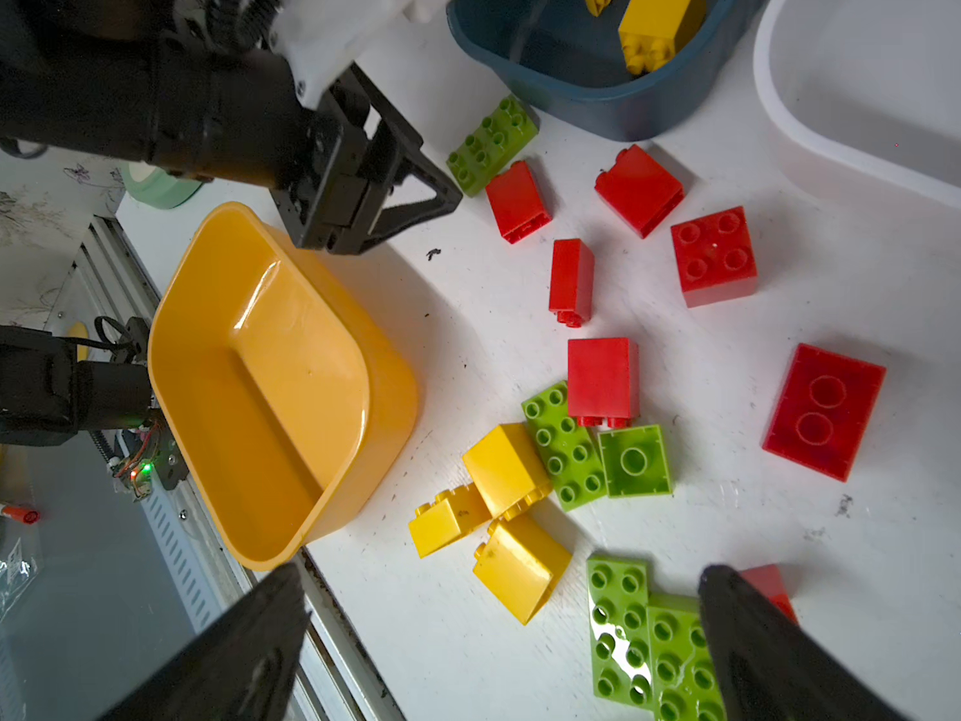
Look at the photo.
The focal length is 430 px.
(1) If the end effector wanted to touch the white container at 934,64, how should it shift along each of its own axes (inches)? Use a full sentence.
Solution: The fingertips will meet the white container at 934,64 after a gripper-frame move of 8.0 in to the right, 4.2 in up and 6.8 in forward.
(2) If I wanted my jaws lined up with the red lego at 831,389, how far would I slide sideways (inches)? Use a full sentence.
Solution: To be in line with the red lego at 831,389, the fingertips should slide 5.9 in to the right.
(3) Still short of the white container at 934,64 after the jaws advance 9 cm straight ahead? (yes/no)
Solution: yes
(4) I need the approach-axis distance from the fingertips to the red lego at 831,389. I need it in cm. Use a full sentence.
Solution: The approach-axis offset between the TCP and the red lego at 831,389 is 10.1 cm.
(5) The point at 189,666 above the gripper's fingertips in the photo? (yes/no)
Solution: No.
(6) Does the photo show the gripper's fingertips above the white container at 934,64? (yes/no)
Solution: No.
